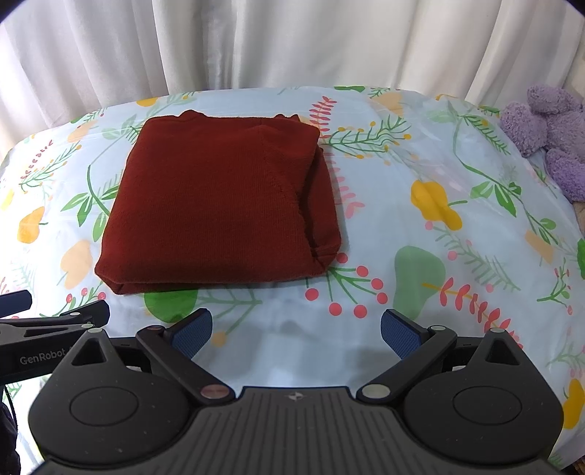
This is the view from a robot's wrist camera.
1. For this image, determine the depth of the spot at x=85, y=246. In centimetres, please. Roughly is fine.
26
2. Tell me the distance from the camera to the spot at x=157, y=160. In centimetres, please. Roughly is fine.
25
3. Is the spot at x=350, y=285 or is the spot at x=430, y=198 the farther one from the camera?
spot at x=430, y=198
